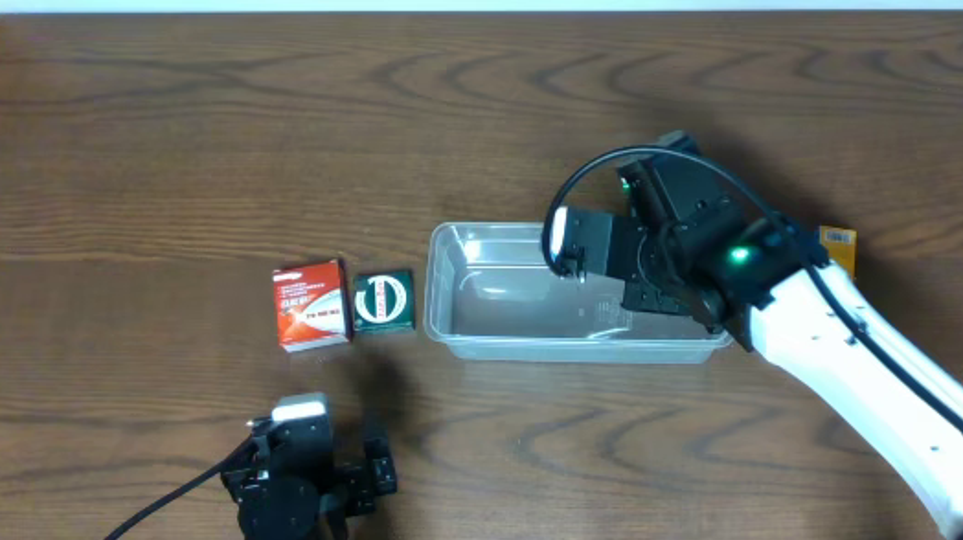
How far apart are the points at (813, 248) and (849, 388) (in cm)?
9.9
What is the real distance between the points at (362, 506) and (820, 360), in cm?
43.4
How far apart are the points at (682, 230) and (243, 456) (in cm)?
42.0
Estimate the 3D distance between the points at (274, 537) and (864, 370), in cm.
40.6
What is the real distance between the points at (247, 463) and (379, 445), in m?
0.111
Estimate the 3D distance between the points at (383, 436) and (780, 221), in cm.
39.3
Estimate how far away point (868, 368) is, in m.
0.485
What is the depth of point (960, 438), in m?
0.448
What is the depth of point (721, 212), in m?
0.599
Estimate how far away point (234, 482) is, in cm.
72.5
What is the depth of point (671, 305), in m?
0.732
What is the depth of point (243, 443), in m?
0.737
